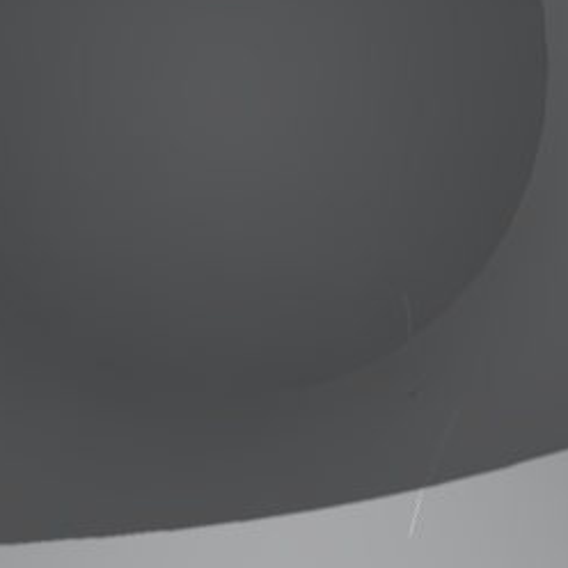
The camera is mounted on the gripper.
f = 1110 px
* **closer to camera (the mug near (328, 385) vs the point at (170, 500)):** the point at (170, 500)
* **depth of the point at (328, 99):** 13 centimeters
* **viewer distance to the point at (5, 172):** 13 centimeters
* **the point at (163, 333) camera depth:** 14 centimeters
* **spatial distance the point at (14, 209) to the mug near (328, 385):** 4 centimeters
* **depth to the point at (14, 209):** 14 centimeters
* **3D distance between the point at (431, 319) and the point at (328, 99):** 3 centimeters
